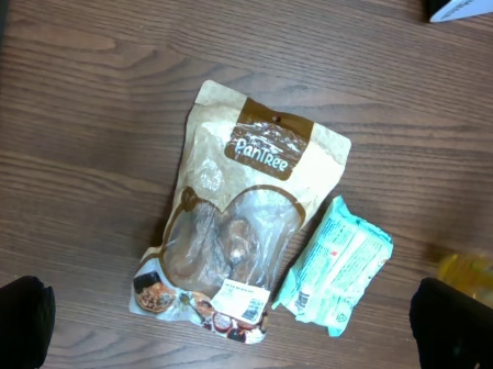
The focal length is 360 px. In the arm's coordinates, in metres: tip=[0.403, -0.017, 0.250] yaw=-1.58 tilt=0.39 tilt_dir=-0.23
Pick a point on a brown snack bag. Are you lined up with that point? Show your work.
Brown snack bag: pixel (264, 158)
Going straight down, the gripper lands at: (197, 190)
Gap right in the image ≈ 0.064 m
Gap up in the image ≈ 0.028 m
Image right, in the arm's axes = (cos(yaw), sin(yaw)) = (cos(-1.58), sin(-1.58)) = (-0.009, -1.000)
Image up, in the arm's axes = (-sin(yaw), cos(yaw)) = (1.000, -0.009)
Move = gap right × image right + gap up × image up = 0.064 × (-0.009, -1.000) + 0.028 × (1.000, -0.009) = (0.027, -0.064) m
Goal = tip + move = (0.403, -0.017) + (0.027, -0.064) = (0.430, -0.081) m
Distance to move = √(0.027² + (-0.064)²) = 0.069 m
Lined up (within 0.02 m)? 0.069 ≥ 0.02, so no
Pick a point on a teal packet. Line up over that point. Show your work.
Teal packet: pixel (346, 254)
Going straight down, the gripper lands at: (197, 190)
Gap right in the image ≈ 0.143 m
Gap up in the image ≈ -0.062 m
Image right, in the arm's axes = (cos(yaw), sin(yaw)) = (cos(-1.58), sin(-1.58)) = (-0.009, -1.000)
Image up, in the arm's axes = (-sin(yaw), cos(yaw)) = (1.000, -0.009)
Move = gap right × image right + gap up × image up = 0.143 × (-0.009, -1.000) + (-0.062) × (1.000, -0.009) = (-0.063, -0.142) m
Goal = tip + move = (0.403, -0.017) + (-0.063, -0.142) = (0.340, -0.159) m
Distance to move = √((-0.063)² + (-0.142)²) = 0.155 m
Lined up before moving (within 0.02 m)? 0.155 ≥ 0.02, so no
